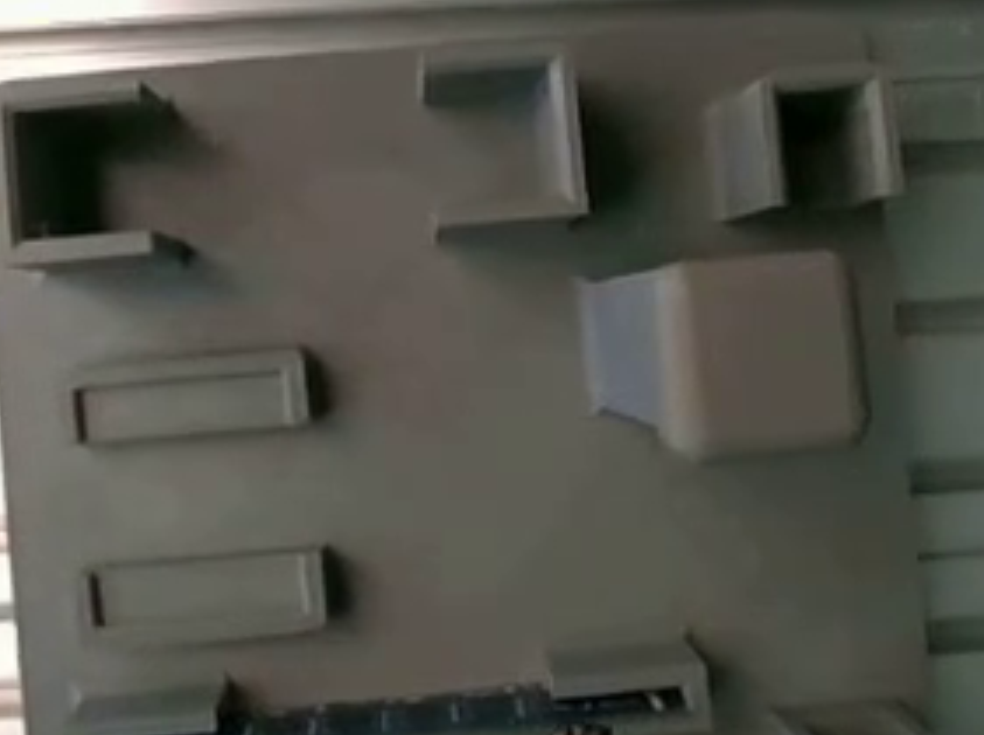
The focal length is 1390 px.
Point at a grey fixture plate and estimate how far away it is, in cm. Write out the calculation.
Location: (390, 519)
Opposite edges: (8, 524), (902, 453)
Span in pixels = sqrt((902 - 8)^2 + (524 - 453)^2) = 897 px
Physical span ≈ 21.7 cm
Depth = focal length * physical span / span in pixels = 1390 * 21.7 / 897 = 33.6 cm
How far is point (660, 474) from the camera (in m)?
0.336
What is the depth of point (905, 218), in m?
0.346
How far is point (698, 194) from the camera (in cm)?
33.8
